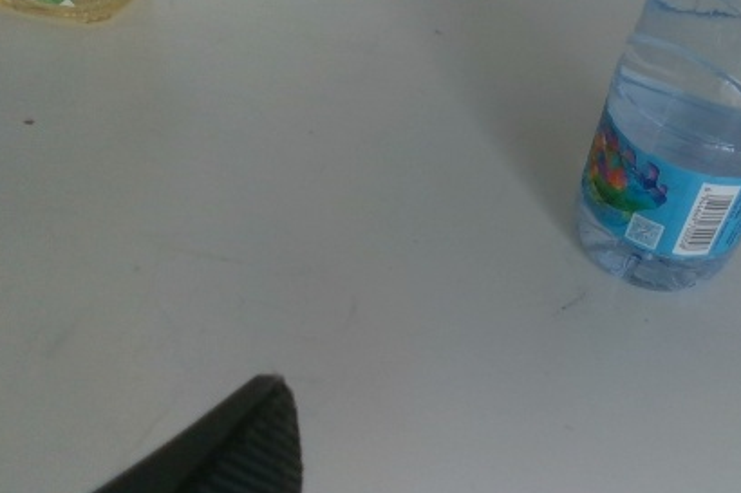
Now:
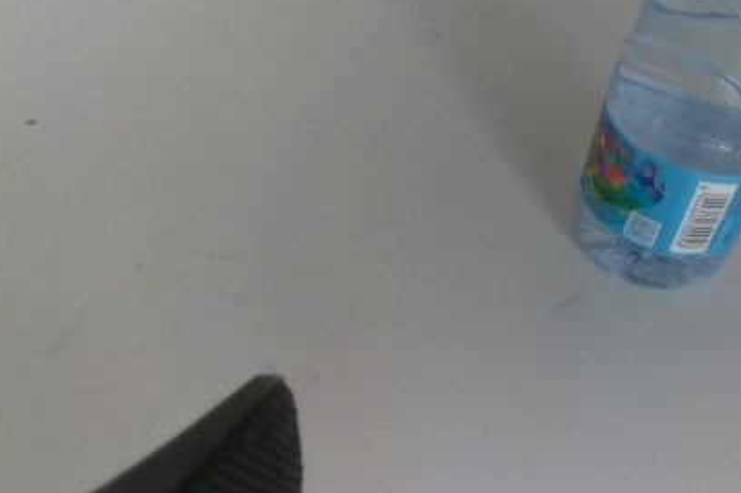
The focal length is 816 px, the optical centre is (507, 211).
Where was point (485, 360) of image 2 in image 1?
[485, 362]
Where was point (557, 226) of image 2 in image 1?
[559, 227]
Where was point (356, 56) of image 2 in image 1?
[357, 56]
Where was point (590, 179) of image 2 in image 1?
[591, 181]
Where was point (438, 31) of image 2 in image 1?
[439, 31]
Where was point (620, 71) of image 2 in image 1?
[622, 71]
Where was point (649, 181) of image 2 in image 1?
[652, 183]
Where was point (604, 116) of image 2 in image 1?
[605, 117]
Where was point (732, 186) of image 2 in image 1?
[736, 188]
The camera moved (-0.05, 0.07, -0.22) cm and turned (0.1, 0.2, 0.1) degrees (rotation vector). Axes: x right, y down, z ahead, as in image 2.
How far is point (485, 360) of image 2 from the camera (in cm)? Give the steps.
Match in image 1: (485, 362)
Lens distortion: small
Without the rotation = (485, 362) rotated by (-0.1, -0.2, -0.1) degrees = (482, 364)
Parallax in y = 364 - 360 = 4 px, too small to triangulate
Estimated depth: about 27.0 cm
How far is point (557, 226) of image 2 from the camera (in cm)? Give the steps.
Match in image 1: (559, 227)
Lens distortion: small
Without the rotation = (559, 227) rotated by (-0.1, -0.2, -0.1) degrees = (556, 228)
Parallax in y = 228 - 226 = 2 px, too small to triangulate
Estimated depth: about 32.5 cm
